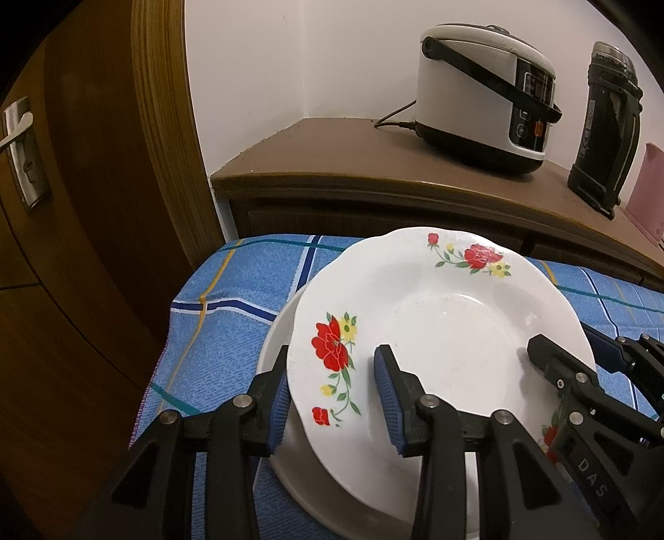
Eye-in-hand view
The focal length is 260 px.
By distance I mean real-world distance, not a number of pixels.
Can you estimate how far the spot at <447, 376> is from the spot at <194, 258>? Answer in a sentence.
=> distance from the spot at <194, 258> to the spot at <447, 376> is roughly 0.242 meters
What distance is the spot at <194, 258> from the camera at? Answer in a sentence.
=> From the viewpoint of this photo, the spot at <194, 258> is 0.230 meters away.
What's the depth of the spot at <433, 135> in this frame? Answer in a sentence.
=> The picture puts the spot at <433, 135> at a depth of 0.272 meters.
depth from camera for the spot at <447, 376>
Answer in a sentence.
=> Measured from the camera, the spot at <447, 376> is 0.124 meters away.
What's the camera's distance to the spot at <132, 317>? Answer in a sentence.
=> The distance between the camera and the spot at <132, 317> comes out to 0.314 meters.
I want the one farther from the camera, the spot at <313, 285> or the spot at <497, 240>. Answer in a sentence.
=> Seen from the camera, of the spot at <313, 285> and the spot at <497, 240> the further one is the spot at <497, 240>.
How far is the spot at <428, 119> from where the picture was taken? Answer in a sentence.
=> The spot at <428, 119> lies at roughly 0.265 meters from the camera.
